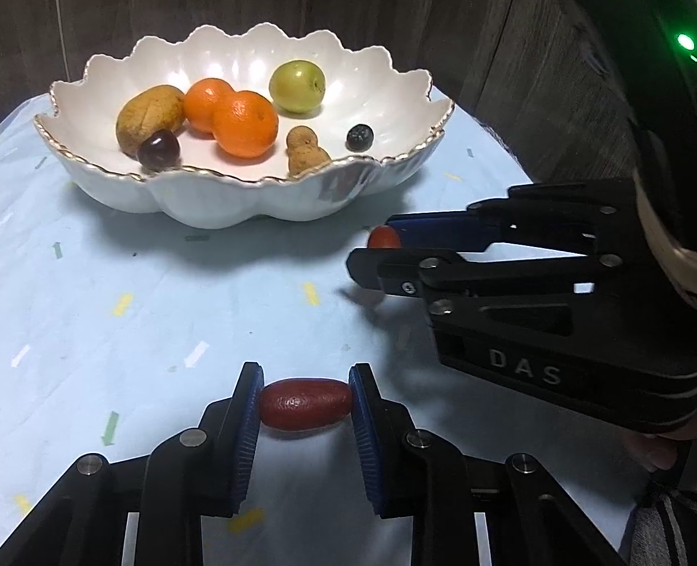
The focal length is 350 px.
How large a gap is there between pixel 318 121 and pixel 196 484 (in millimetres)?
281

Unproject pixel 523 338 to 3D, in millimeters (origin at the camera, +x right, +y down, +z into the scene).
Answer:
(42, 13, 75)

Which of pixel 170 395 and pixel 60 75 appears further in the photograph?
pixel 60 75

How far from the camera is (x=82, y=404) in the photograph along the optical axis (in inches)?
4.34

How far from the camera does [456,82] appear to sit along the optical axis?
1.404 ft

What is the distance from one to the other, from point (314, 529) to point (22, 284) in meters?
0.195

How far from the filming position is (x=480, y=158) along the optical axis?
0.302 meters

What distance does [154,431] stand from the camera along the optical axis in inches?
4.49

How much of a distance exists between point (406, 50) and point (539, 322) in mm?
521

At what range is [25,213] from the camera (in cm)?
16.0

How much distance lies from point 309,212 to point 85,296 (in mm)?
123

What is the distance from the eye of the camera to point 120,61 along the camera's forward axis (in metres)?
0.210

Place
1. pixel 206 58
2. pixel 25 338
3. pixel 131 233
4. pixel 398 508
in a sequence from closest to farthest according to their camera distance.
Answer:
1. pixel 398 508
2. pixel 25 338
3. pixel 131 233
4. pixel 206 58

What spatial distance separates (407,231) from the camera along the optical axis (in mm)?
165

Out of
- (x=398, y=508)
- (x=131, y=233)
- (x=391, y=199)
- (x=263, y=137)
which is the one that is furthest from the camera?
(x=391, y=199)

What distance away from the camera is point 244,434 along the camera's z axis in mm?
80

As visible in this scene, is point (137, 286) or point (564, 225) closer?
point (564, 225)

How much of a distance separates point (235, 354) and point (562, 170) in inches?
17.61

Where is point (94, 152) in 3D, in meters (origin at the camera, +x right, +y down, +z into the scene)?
(-0.168, -0.090, 0.179)

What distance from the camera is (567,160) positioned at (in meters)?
0.370

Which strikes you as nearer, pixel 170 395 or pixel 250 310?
pixel 170 395

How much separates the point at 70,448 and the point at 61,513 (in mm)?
83

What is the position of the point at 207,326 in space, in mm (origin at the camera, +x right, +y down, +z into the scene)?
(-64, 20, 149)
